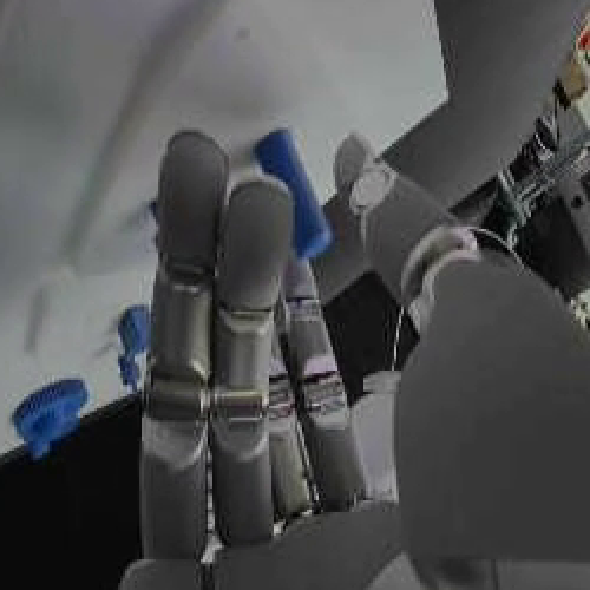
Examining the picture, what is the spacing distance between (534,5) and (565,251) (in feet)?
3.610

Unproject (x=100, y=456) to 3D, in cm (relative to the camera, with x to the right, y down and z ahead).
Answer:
(-45.2, 27.4, 63.1)

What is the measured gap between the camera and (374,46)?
11.3 cm

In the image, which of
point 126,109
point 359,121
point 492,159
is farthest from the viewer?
point 492,159

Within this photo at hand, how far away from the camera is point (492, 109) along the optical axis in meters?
0.233

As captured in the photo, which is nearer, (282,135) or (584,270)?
(282,135)

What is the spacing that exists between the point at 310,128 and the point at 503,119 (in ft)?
0.833

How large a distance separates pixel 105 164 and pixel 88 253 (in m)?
0.043

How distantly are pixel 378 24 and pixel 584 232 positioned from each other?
111.4 cm

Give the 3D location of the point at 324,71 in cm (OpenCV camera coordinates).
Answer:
(0.9, -6.9, 11.4)

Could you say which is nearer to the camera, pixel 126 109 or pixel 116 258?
pixel 126 109

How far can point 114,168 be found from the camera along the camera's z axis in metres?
0.098

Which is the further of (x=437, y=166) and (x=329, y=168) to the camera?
(x=437, y=166)

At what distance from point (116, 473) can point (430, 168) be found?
0.776 meters

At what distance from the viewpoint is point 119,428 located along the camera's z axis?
70.0 centimetres

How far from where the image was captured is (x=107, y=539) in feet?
1.819

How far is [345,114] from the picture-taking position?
145mm

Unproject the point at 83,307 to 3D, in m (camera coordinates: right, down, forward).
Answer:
(-0.113, 0.004, 0.154)

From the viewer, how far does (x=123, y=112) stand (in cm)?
8.4

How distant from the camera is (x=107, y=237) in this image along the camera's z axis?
122mm

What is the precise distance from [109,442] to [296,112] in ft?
2.508

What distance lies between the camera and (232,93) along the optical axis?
101 mm

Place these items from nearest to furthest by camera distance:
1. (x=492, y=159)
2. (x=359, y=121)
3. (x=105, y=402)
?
(x=359, y=121) < (x=105, y=402) < (x=492, y=159)
